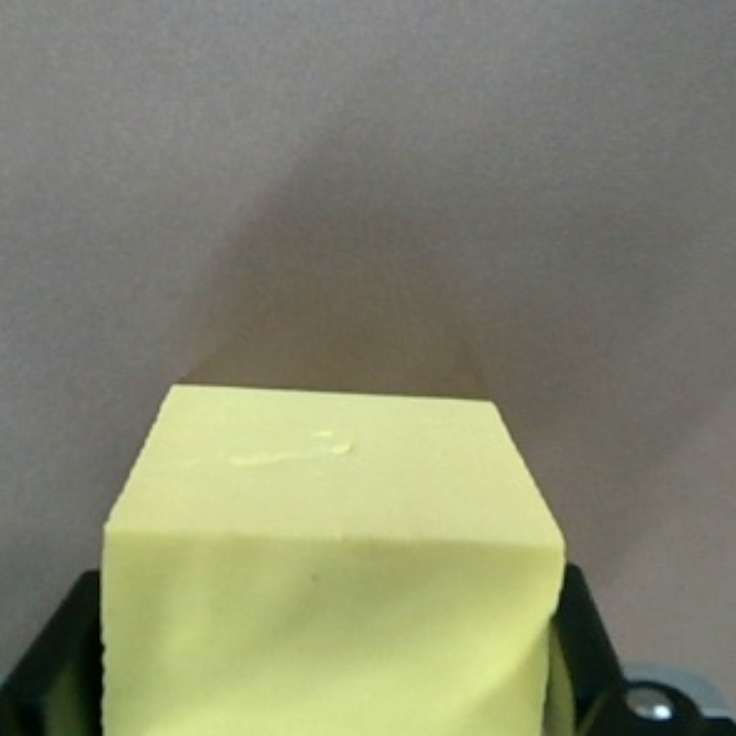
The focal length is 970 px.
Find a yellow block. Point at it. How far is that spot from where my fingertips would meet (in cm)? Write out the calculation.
Where the fingertips would meet: at (331, 605), depth ≈ 16.4 cm
Yellow block: at (330, 567), depth ≈ 12.8 cm
Forward = object depth - fingertip depth = 12.8 - 16.4 = -3.6 cm
Right of the fingertips ≈ 0.2 cm
Down from the fingertips ≈ -1.8 cm
Total distance = √(forward² + right² + down²) = √((-3.6)² + 0.2² + (-1.8)²) = 4.0 cm
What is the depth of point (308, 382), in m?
0.186
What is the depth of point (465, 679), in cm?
13.2
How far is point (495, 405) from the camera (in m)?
0.189
